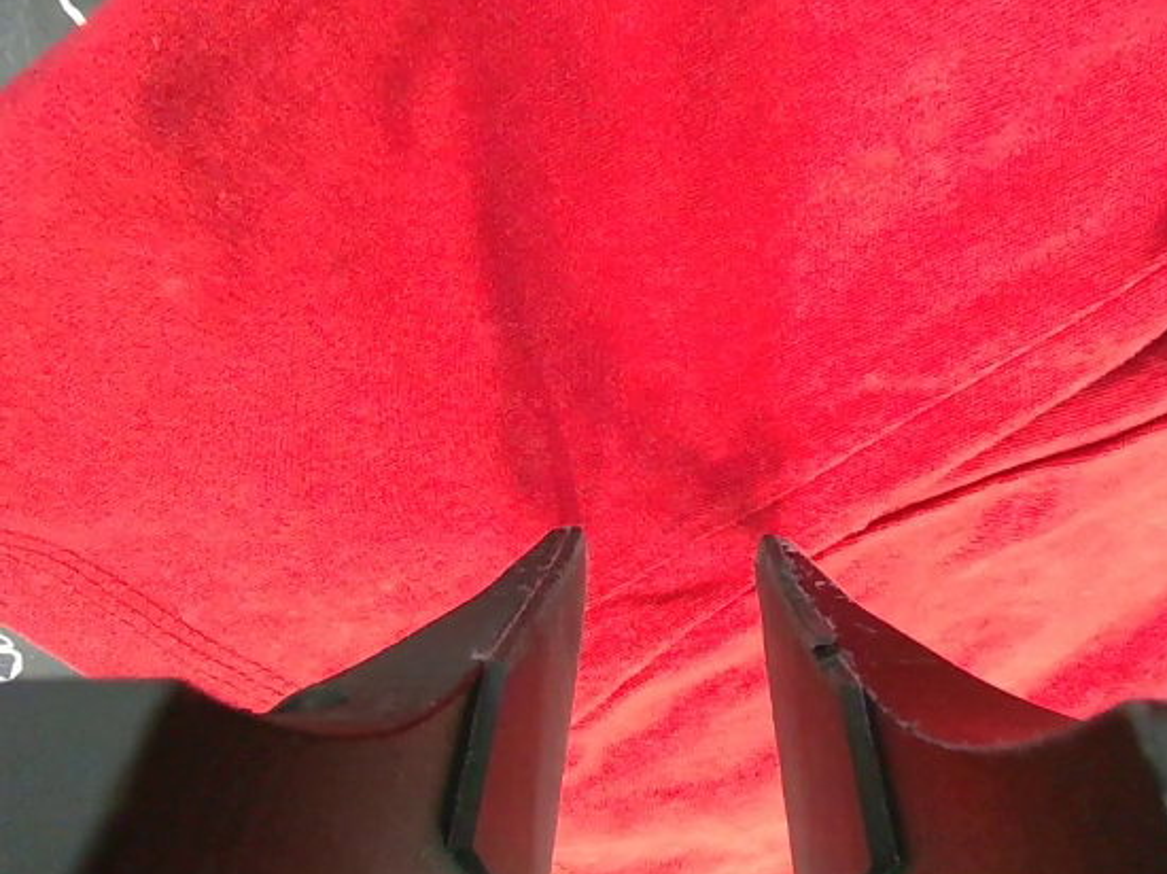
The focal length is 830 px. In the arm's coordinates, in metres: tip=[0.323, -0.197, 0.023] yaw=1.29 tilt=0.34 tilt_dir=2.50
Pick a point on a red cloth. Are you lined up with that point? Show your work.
Red cloth: pixel (917, 255)
Going straight down, the gripper lands at: (671, 553)
Error right in the picture ≈ 0.039 m
Error up in the picture ≈ 0.053 m
Picture right, in the arm's axes = (cos(yaw), sin(yaw)) = (cos(1.29), sin(1.29)) = (0.277, 0.961)
Picture up, in the arm's axes = (-sin(yaw), cos(yaw)) = (-0.961, 0.277)
Move = error right × picture right + error up × picture up = 0.039 × (0.277, 0.961) + 0.053 × (-0.961, 0.277) = (-0.040, 0.052) m
New position = tip + move = (0.323, -0.197) + (-0.040, 0.052) = (0.283, -0.145) m
Length of the move = √((-0.040)² + 0.052²) = 0.066 m
Lined up (within 0.02 m)? 0.066 ≥ 0.02, so no
